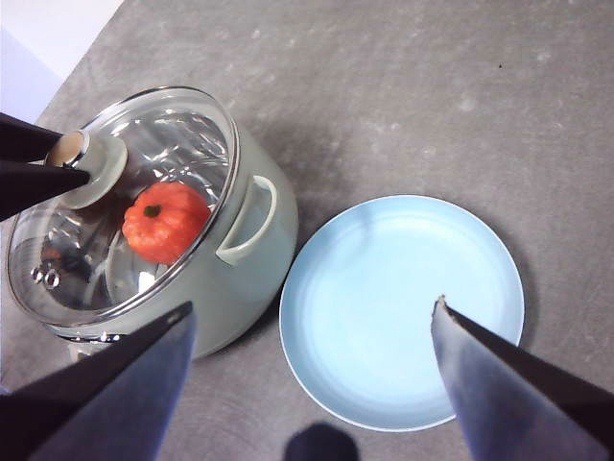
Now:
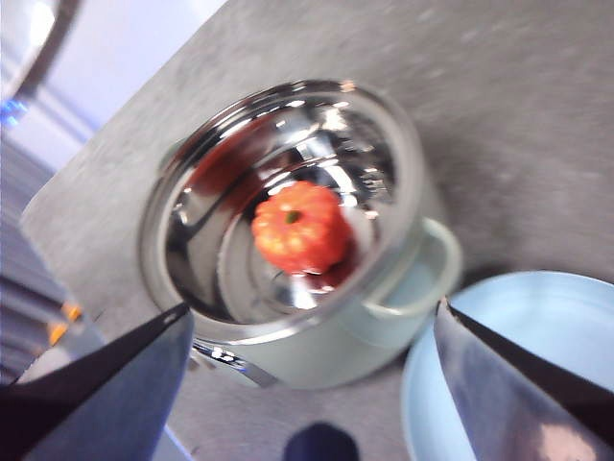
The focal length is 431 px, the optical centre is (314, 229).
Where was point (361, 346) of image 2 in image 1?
[229, 295]
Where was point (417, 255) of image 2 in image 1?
[250, 206]
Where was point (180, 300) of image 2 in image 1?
[63, 303]
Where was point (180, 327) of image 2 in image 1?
on the gripper
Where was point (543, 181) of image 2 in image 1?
[361, 139]
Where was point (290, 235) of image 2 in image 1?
[154, 227]
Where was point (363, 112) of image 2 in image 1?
[192, 111]
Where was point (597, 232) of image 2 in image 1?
[403, 166]
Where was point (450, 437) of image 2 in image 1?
[325, 353]
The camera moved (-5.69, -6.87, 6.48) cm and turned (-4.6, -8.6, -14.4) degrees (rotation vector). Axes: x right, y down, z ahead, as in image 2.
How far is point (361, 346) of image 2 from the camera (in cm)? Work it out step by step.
Match in image 1: (229, 295)
Lens distortion: small
Corrected for the turn = (229, 295) rotated by (4.6, 8.6, 14.4) degrees = (285, 245)
Disparity in y = 245 - 346 = -101 px
Pixels from centre = 245 - 229 = 16 px
Depth = (focal length · move down - pixels from centre · move ahead) / disparity = (431 · (-6.87) - 16 · 6.48) / (-101) = (-2960.97 - 103.68) / (-101) = -3064.65 / (-101) = 30.3 cm
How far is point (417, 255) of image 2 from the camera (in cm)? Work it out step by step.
Match in image 1: (250, 206)
Lens distortion: small
Corrected for the turn = (250, 206) rotated by (4.6, 8.6, 14.4) degrees = (326, 165)
Disparity in x = 326 - 417 = -91 px
Pixels from centre = 326 - 314 = 12 px
Depth = (focal length · move right - pixels from centre · move ahead) / disparity = (431 · (-5.69) - 12 · 6.48) / (-91) = (-2452.39 - 77.76) / (-91) = -2530.15 / (-91) = 27.8 cm
